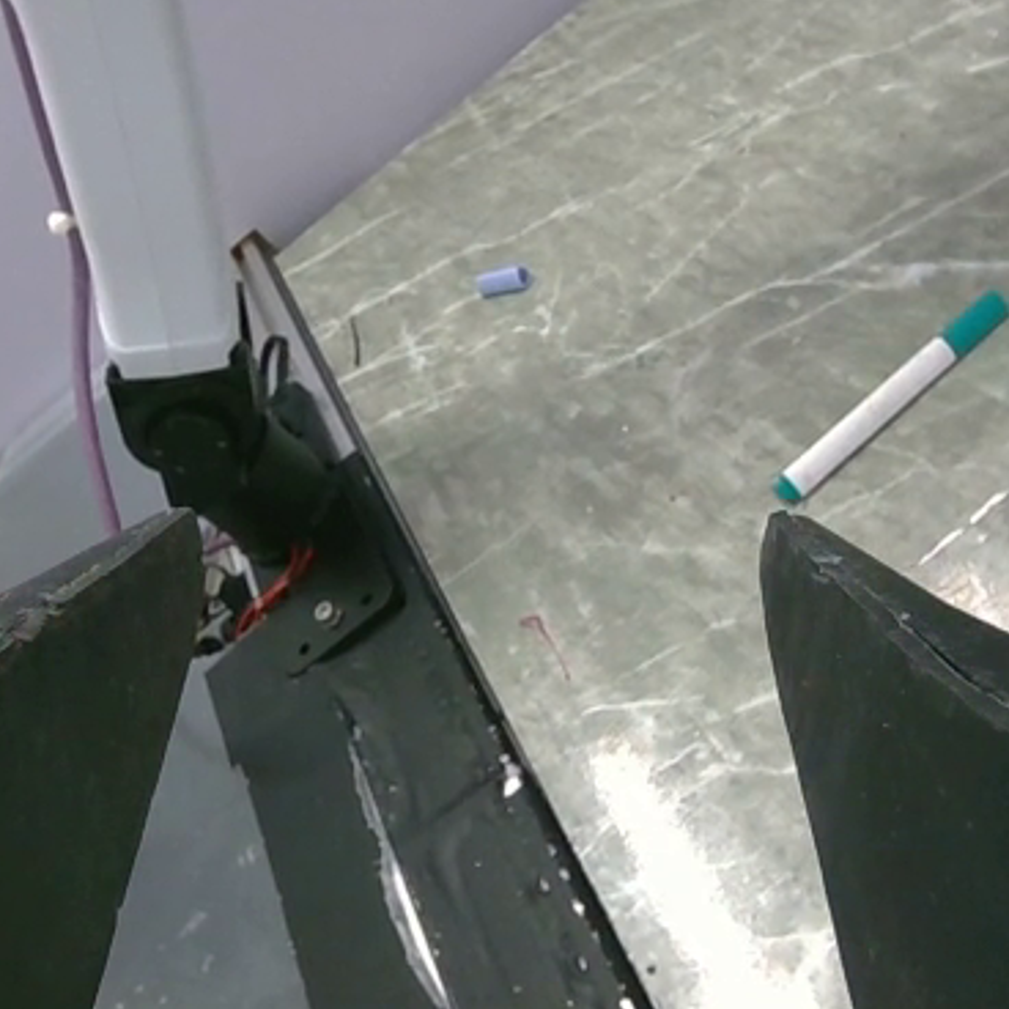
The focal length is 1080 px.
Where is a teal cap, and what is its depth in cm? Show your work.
Pixel: (991, 313)
Opposite edges: (950, 347), (1003, 300)
Apparent size = sqrt((1003 - 950)^2 + (347 - 300)^2) = 71 px
Physical size ≈ 3.0 cm
Depth = focal length * physical size / apparent size = 1080 * 3.0 / 71 = 45.6 cm
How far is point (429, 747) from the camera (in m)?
0.467
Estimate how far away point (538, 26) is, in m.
0.803
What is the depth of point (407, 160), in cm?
76.9
